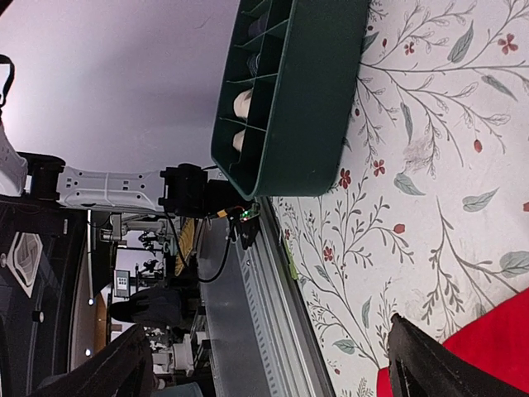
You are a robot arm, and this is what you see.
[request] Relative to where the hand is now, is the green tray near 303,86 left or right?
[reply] right
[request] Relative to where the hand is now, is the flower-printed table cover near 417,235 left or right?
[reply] right
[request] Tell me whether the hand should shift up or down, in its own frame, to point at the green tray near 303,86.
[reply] up
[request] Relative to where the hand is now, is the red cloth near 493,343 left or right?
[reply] right
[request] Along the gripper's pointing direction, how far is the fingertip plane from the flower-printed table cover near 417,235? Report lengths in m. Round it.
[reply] 0.09
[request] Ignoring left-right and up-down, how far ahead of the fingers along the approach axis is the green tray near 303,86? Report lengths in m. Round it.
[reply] 0.18
